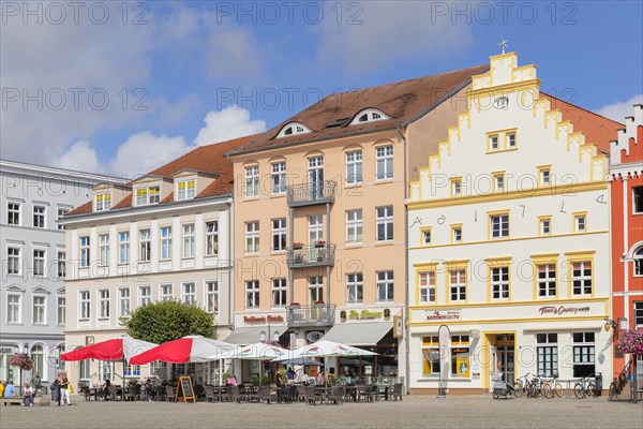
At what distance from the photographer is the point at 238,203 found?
6106 cm

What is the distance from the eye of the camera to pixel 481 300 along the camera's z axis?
5181 cm

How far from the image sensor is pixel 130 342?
163ft

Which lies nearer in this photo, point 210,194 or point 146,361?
point 146,361

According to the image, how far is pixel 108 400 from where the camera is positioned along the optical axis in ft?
166

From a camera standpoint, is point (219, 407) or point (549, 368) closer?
point (219, 407)

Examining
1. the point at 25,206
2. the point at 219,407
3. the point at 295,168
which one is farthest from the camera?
the point at 25,206

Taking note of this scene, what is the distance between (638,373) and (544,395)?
12.3ft

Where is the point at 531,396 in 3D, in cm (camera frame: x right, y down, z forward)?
(823, 714, 4794)

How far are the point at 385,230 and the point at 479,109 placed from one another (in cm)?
717

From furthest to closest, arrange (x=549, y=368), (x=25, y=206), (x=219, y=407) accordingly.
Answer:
(x=25, y=206)
(x=549, y=368)
(x=219, y=407)

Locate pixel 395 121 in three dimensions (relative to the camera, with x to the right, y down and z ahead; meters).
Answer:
(3.38, -4.20, 55.31)

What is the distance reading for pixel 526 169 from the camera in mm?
51000

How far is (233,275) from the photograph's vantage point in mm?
60969

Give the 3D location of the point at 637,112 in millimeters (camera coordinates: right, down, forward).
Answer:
(12431, -4031, 48062)

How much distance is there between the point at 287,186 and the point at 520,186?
1270 cm

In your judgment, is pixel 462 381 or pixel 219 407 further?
pixel 462 381

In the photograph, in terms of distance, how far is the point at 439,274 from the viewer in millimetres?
53281

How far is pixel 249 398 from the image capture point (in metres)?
46.3

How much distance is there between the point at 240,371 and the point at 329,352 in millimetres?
15002

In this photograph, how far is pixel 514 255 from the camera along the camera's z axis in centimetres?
5091

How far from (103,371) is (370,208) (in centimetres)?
1882

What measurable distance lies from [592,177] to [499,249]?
507 centimetres
